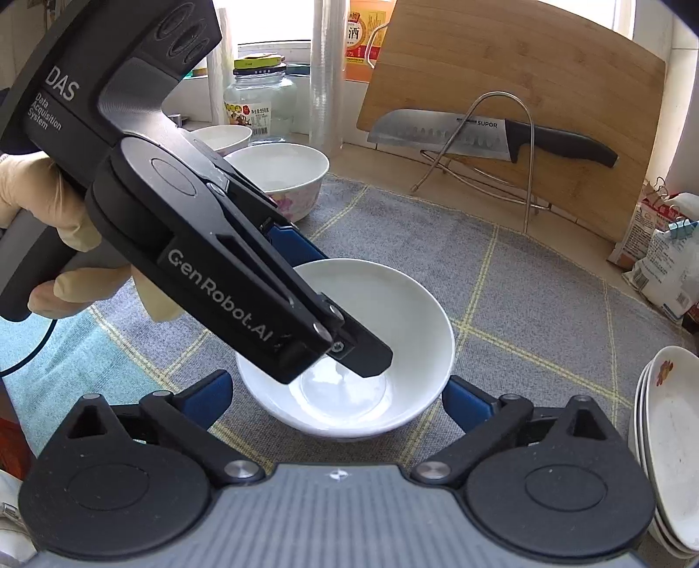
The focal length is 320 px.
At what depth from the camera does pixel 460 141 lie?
1.047 feet

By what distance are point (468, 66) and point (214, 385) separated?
40.0cm

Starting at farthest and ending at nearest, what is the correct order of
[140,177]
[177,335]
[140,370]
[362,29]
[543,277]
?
[362,29], [543,277], [177,335], [140,370], [140,177]

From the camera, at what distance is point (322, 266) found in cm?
18.5

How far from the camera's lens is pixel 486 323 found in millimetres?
236

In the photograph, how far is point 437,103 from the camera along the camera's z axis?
320 mm

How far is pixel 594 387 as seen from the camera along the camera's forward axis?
192 millimetres

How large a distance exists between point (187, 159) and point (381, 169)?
14.00 inches

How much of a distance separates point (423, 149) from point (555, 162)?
15.8 cm

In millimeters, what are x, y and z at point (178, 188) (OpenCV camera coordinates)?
(-44, -31, 78)

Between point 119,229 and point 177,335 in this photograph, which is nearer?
point 119,229

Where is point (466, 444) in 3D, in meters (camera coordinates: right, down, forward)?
(0.029, 0.033, 0.065)

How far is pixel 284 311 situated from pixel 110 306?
233 mm

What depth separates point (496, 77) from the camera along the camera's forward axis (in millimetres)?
272

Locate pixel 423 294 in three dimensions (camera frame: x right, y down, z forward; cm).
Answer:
(4.3, -0.3, 16.2)

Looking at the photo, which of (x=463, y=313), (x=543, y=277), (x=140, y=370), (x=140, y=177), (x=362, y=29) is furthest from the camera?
(x=362, y=29)

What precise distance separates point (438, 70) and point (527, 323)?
30.3 cm

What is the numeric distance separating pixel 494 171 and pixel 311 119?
0.854ft

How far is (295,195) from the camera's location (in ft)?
0.86

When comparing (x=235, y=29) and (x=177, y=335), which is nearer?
(x=177, y=335)

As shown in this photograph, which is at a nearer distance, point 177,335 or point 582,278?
point 177,335

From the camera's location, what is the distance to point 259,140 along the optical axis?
45.1 centimetres

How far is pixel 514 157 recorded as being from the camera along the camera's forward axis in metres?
0.29
